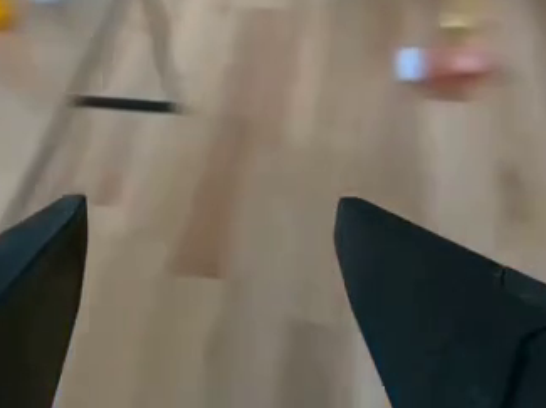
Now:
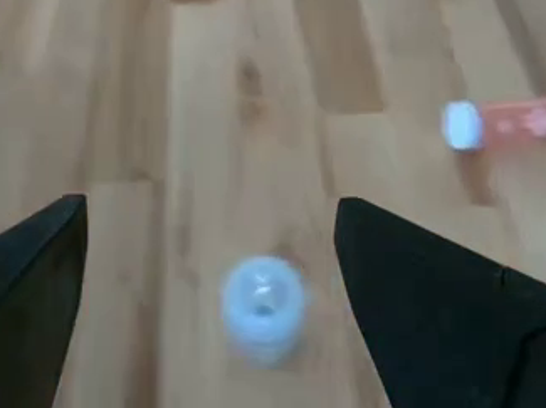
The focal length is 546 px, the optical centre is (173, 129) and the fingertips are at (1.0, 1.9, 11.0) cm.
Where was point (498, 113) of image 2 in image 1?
out of view
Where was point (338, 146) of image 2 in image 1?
out of view
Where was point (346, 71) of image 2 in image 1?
out of view
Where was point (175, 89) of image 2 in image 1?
[435, 182]
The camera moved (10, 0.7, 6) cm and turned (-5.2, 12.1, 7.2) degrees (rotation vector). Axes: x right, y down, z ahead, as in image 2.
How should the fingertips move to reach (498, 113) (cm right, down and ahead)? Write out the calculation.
Match in image 1: out of view, so can't triangulate
Estimated depth ~ 30.5 cm
Right of the camera = (x - centre x) * depth / focal length = (498 - 173) * 30.5 / 546 = 18.2 cm
Down from the camera = (y - centre y) * depth / focal length = (113 - 129) * 30.5 / 546 = -0.9 cm
From the fingertips = (right, down, depth) - fingertips = (18.2, -0.9, 30.5) - (1.0, 1.9, 11.0) = (17.2, -2.8, 19.5) cm
Between the fingers? no
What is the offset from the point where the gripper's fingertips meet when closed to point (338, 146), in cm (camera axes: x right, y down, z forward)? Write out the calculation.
Match in image 1: out of view, so can't triangulate
Estimated depth ~ 31.7 cm
Right of the camera = (x - centre x) * depth / focal length = (338 - 173) * 31.7 / 546 = 9.6 cm
Down from the camera = (y - centre y) * depth / focal length = (146 - 129) * 31.7 / 546 = 1.0 cm
From the fingertips = (right, down, depth) - fingertips = (9.6, 1.0, 31.7) - (1.0, 1.9, 11.0) = (8.6, -0.9, 20.7) cm
Between the fingers? no
